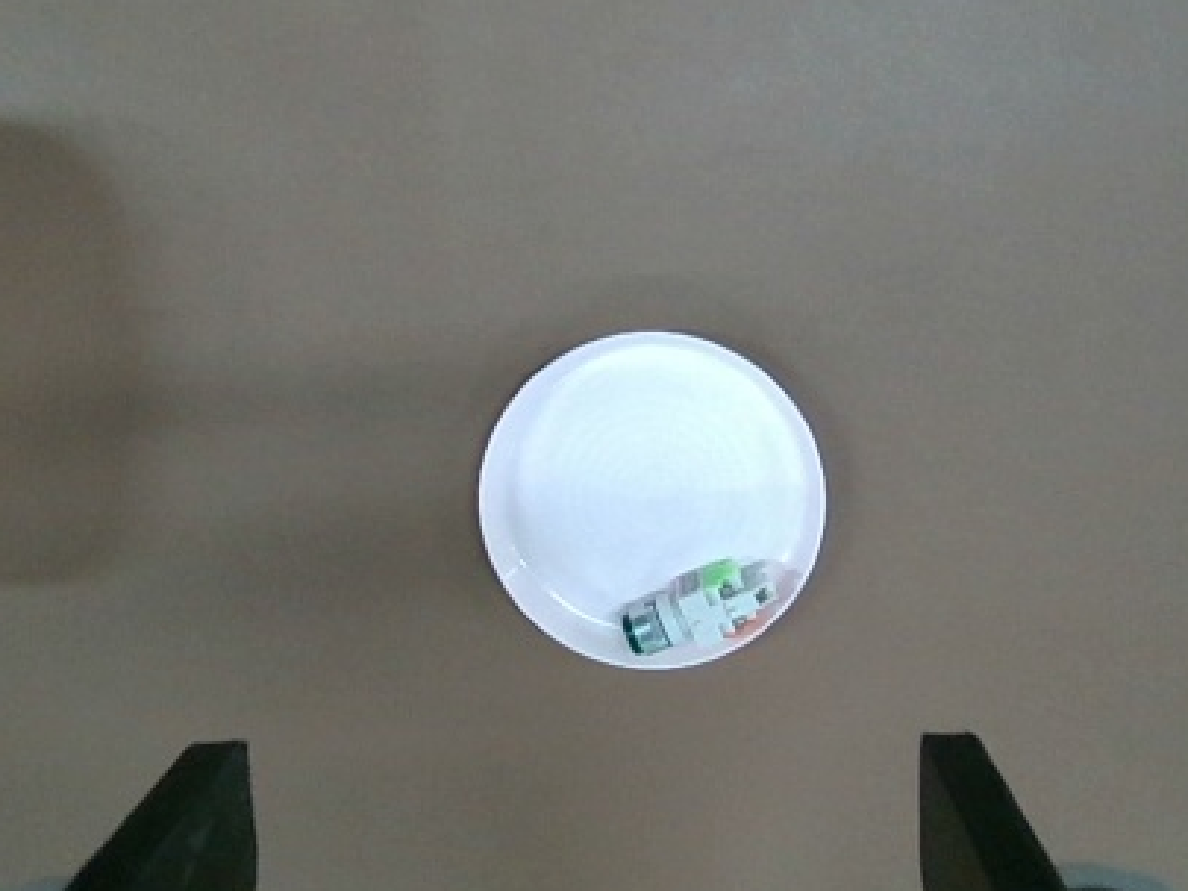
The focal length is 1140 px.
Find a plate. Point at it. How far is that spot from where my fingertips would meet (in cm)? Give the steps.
Where the fingertips would meet: pixel (586, 760), depth ≈ 16.4 cm
Plate: pixel (651, 457), depth ≈ 61.6 cm
Forward = object depth - fingertip depth = 61.6 - 16.4 = 45.2 cm
Right of the fingertips ≈ 0.5 cm
Down from the fingertips ≈ 0.0 cm
Straight-line distance = √(forward² + right² + down²) = √(45.2² + 0.5² + 0.0²) = 45.2 cm
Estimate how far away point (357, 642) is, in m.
0.637
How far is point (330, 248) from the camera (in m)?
0.608
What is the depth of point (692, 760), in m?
0.642
